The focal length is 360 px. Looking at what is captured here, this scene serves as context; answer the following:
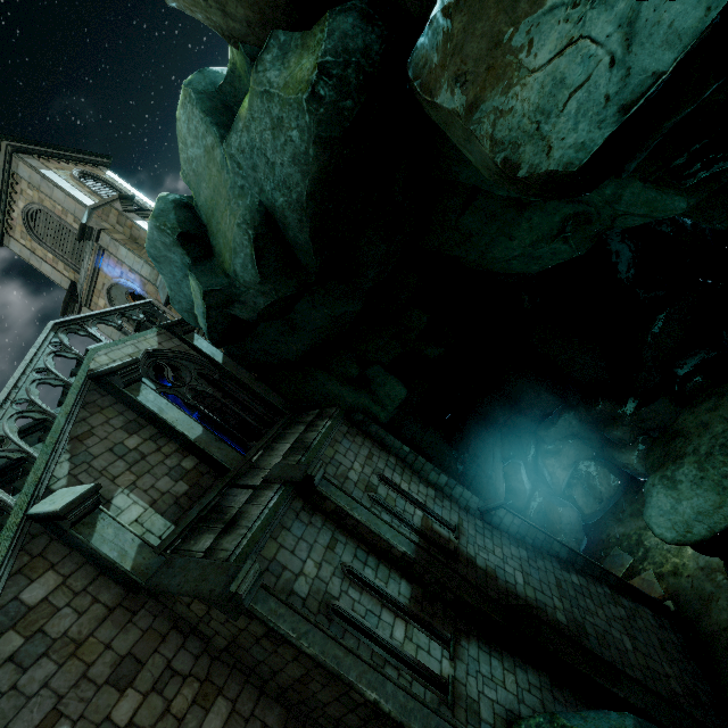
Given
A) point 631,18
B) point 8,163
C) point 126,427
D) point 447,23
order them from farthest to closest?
point 8,163 → point 126,427 → point 447,23 → point 631,18

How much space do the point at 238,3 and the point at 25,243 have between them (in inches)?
819

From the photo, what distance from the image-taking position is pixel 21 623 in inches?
223

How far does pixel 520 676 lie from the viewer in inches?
336

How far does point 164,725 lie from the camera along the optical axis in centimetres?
568

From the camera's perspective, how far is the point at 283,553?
25.6 feet

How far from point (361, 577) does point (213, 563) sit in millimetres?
3419

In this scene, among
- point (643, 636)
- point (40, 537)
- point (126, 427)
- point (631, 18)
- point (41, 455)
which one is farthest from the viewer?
point (643, 636)

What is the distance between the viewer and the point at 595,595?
473 inches

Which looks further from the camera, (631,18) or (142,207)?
(142,207)

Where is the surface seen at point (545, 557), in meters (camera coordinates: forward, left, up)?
(12.45, -6.20, -6.63)

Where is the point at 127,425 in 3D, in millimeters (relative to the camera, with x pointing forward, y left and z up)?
(9180, 5952, -1563)

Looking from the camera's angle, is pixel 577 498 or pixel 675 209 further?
pixel 577 498

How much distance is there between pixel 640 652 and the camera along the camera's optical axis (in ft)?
35.6

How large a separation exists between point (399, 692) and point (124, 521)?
623cm

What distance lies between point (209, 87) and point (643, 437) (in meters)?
21.5

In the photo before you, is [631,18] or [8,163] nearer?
[631,18]

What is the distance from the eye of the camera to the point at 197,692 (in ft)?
20.3

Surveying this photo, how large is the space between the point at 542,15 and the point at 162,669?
34.4 feet

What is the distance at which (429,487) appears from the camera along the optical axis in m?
12.4

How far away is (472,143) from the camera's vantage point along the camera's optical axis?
4875 mm

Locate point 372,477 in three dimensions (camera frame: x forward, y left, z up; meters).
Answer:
(11.21, -0.26, -3.49)

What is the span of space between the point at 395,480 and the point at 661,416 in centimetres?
1395
